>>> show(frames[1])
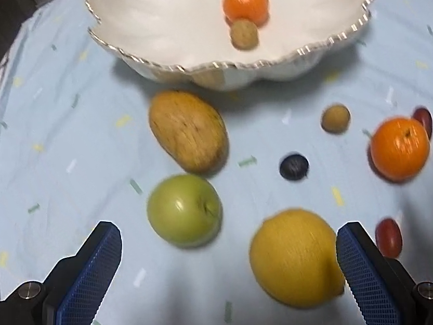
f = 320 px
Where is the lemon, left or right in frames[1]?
right
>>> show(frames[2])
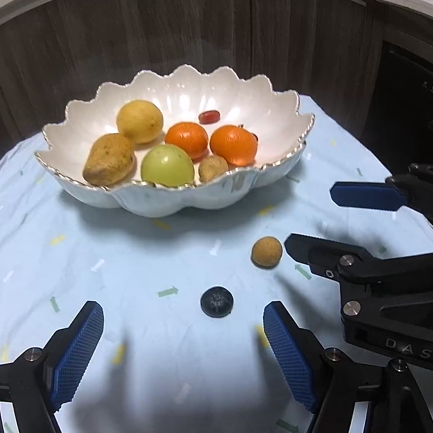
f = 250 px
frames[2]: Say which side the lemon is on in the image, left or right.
left
